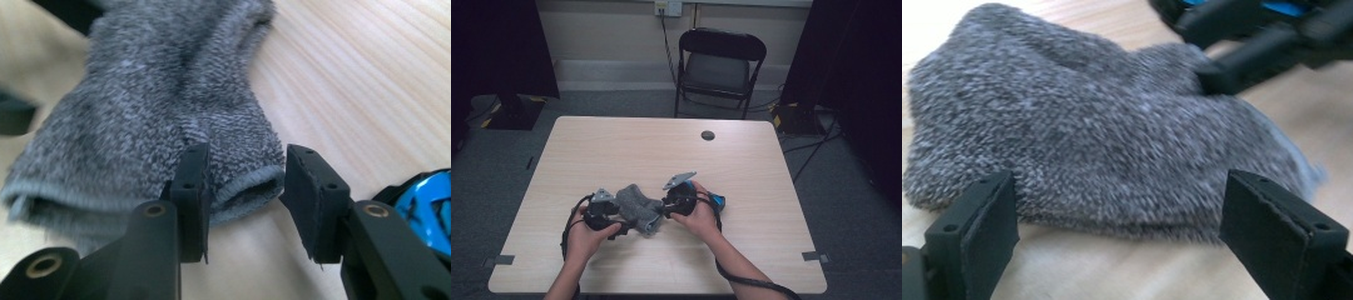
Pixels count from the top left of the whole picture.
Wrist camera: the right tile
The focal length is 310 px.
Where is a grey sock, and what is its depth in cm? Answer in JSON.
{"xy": [1094, 134], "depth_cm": 10.0}
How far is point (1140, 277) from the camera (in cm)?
12.3
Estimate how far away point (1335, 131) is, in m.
0.188
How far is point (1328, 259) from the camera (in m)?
0.062
